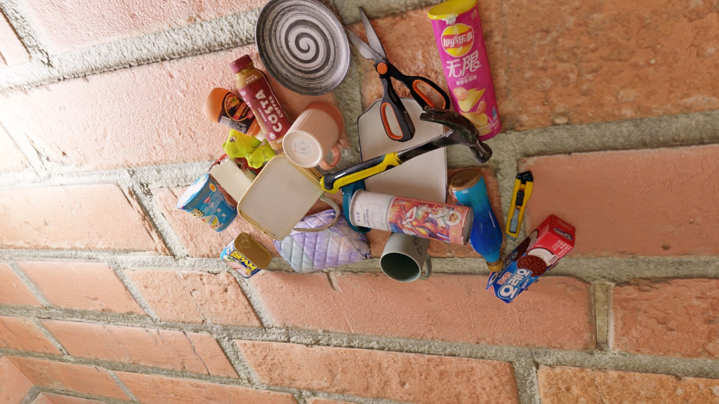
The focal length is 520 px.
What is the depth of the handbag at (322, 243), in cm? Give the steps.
Opposite edges: (283, 259), (364, 234)
True size ≈ 18.4 cm
Apparent size = √((364 - 283)² + (259 - 234)²) = 85 px
Distance from the camera = focal length × true size / apparent size = 520 × 18.4 / 85 = 112.6 cm
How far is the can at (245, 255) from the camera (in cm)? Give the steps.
Opposite edges: (231, 242), (261, 269)
True size ≈ 10.1 cm
Apparent size = √((261 - 231)² + (269 - 242)²) = 40 px
Distance from the camera = focal length × true size / apparent size = 520 × 10.1 / 40 = 131.3 cm
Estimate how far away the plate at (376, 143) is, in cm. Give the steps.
Opposite edges: (402, 97), (402, 197)
True size ≈ 18.2 cm
Apparent size = 197 - 97 = 100 px
Distance from the camera = focal length × true size / apparent size = 520 × 18.2 / 100 = 94.6 cm
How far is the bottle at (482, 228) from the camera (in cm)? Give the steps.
Opposite edges: (460, 170), (499, 270)
True size ≈ 20.1 cm
Apparent size = √((499 - 460)² + (270 - 170)²) = 107 px
Distance from the camera = focal length × true size / apparent size = 520 × 20.1 / 107 = 97.7 cm
